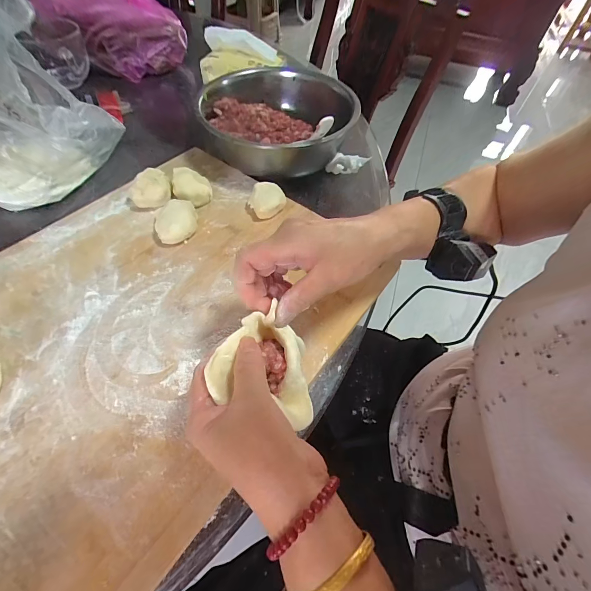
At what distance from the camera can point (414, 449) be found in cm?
33.5

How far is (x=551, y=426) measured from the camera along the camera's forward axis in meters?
0.192

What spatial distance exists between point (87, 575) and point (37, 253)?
0.309m

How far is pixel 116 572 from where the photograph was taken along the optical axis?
209mm

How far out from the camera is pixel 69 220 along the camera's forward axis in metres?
0.391

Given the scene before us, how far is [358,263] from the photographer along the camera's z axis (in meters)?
0.233

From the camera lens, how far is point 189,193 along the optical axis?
0.401m

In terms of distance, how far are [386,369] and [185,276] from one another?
308 mm

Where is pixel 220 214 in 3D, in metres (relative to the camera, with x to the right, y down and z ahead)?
(-0.094, -0.101, 0.405)

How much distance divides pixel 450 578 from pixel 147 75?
0.830 metres

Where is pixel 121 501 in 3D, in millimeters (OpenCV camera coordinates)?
(-124, 147, 232)

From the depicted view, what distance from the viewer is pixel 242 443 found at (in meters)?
0.177

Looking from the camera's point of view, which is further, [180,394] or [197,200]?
[197,200]

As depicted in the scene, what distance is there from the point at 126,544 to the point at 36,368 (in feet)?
0.547

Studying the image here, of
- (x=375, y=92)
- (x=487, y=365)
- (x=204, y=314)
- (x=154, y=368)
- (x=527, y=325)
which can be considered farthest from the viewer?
(x=375, y=92)

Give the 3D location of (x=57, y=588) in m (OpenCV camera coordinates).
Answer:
(-0.149, 0.184, 0.203)

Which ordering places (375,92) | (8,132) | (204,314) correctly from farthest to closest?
(375,92) > (8,132) > (204,314)

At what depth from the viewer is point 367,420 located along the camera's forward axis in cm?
44.2

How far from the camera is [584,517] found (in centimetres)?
16.6

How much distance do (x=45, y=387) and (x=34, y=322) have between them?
0.239 feet

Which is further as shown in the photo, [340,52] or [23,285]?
[340,52]

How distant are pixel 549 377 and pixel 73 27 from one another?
82.2 centimetres

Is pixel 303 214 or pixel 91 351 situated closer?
pixel 91 351
